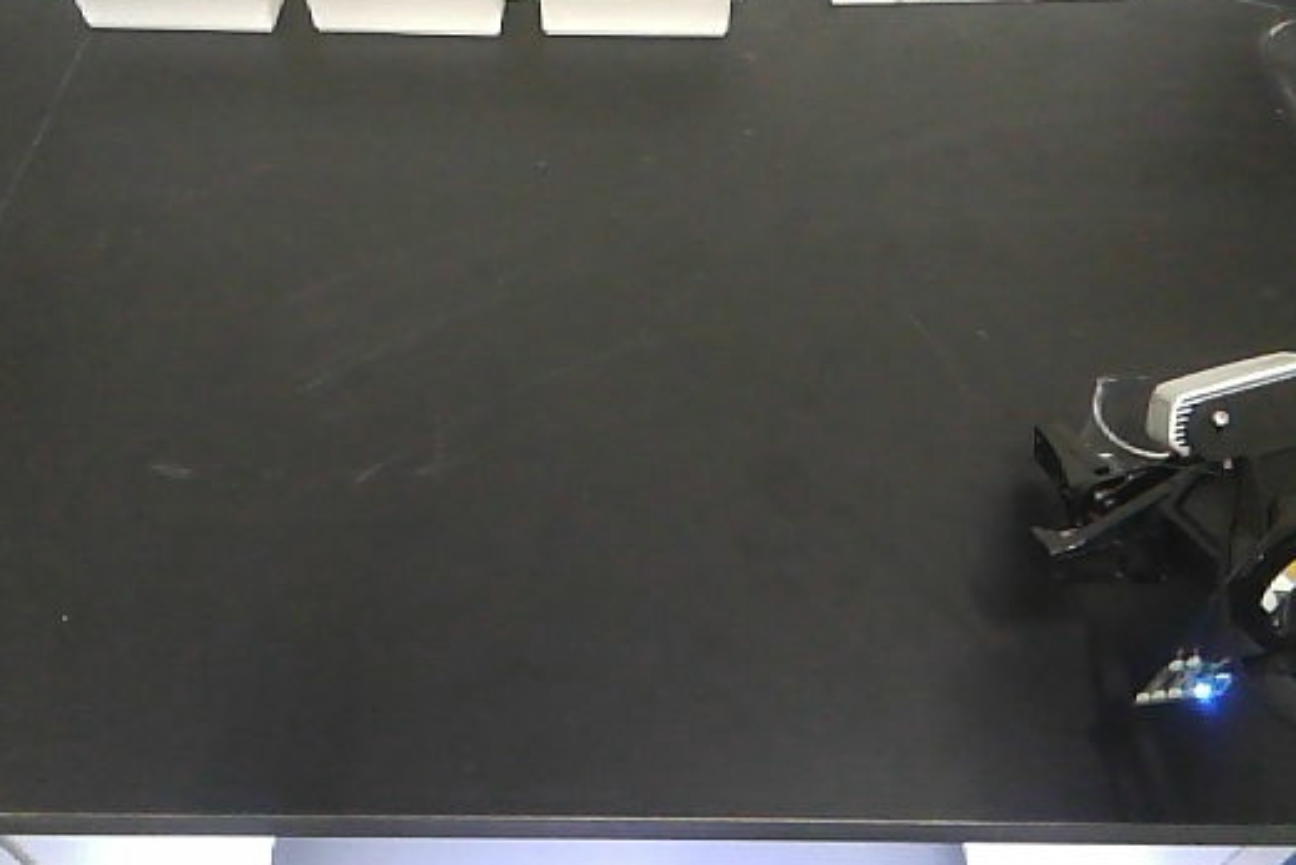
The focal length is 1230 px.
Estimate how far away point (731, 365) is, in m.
0.68
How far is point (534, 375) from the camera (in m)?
0.66
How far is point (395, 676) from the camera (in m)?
0.56
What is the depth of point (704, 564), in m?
0.59
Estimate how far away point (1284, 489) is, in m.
0.49
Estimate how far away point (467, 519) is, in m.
0.61
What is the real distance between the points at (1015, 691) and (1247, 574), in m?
0.12
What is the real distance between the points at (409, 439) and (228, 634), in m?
0.13
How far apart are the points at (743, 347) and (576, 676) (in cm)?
21.2
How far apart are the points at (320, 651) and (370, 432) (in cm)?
12.6
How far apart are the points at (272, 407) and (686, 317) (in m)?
0.23
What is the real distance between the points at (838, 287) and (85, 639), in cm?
43.2
